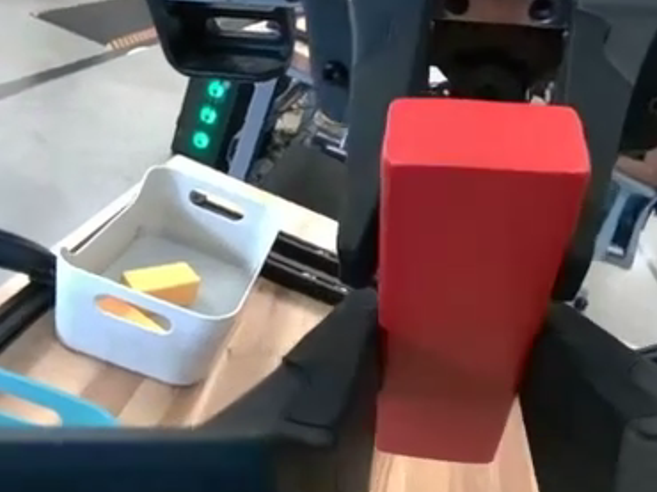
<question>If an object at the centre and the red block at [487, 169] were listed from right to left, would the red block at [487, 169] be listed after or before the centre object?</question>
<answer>before</answer>
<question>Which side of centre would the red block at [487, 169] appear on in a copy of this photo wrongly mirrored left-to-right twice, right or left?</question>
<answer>right</answer>
